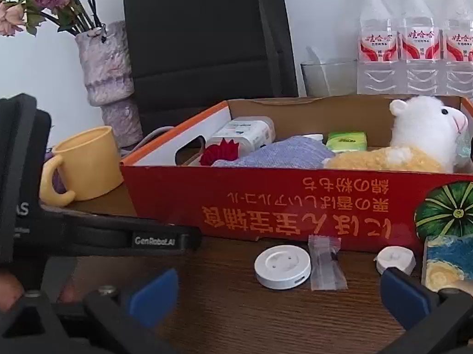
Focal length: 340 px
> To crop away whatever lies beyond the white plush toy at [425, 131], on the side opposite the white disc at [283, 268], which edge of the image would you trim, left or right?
right
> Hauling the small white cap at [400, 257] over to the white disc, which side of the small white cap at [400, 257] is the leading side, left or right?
left
